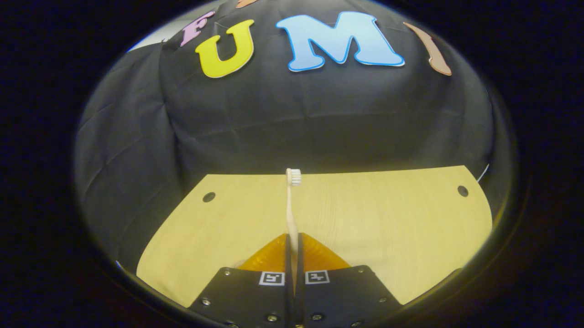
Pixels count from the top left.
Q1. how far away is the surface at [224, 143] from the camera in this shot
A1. 0.646 meters.

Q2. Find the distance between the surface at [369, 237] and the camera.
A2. 0.251 meters.

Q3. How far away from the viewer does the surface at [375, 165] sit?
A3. 0.487 meters.

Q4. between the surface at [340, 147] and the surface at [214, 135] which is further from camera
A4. The surface at [214, 135].

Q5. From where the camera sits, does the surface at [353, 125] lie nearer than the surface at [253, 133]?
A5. Yes.

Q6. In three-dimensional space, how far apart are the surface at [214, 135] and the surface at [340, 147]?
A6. 0.585 meters.

